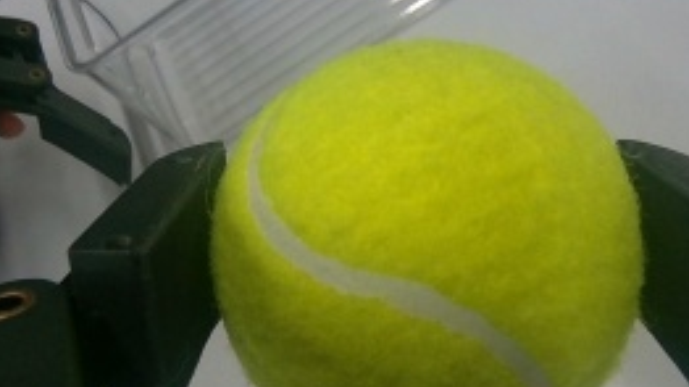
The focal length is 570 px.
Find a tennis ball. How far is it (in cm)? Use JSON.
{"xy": [427, 240], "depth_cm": 7.0}
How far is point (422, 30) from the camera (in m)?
0.25
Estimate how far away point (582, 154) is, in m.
0.08
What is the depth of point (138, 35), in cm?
19.4
